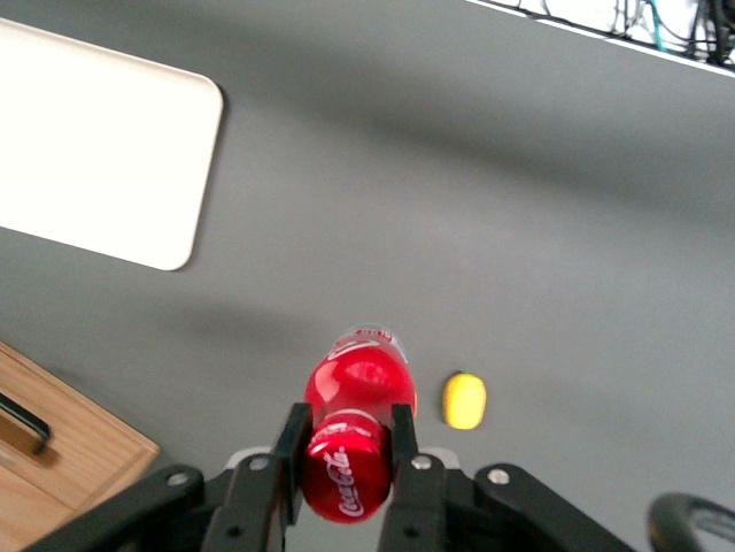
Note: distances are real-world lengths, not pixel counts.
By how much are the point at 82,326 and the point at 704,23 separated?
946 mm

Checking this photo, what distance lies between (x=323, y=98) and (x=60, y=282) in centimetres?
45.3

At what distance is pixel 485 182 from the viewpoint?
0.605m

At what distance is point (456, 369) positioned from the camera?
639 millimetres

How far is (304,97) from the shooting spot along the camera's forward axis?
59.1 centimetres

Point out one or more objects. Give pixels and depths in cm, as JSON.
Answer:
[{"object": "cap", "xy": [346, 474], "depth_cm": 12.4}]

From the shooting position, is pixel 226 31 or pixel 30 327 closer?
pixel 226 31

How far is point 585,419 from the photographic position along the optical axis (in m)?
0.649

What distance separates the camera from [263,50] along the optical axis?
583 mm

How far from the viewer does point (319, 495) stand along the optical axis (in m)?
0.125

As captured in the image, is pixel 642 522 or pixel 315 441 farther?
pixel 642 522

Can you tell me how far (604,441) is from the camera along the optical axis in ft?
2.144

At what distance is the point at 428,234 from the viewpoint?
0.614 meters

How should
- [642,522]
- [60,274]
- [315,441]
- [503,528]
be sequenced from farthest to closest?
[642,522]
[60,274]
[315,441]
[503,528]

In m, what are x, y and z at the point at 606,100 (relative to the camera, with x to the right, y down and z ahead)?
(0.315, -0.237, 0.591)

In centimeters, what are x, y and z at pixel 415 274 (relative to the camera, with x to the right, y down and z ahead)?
(5.9, -0.3, 62.2)

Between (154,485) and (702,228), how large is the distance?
28.88 inches

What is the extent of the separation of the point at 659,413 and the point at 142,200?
0.804 m
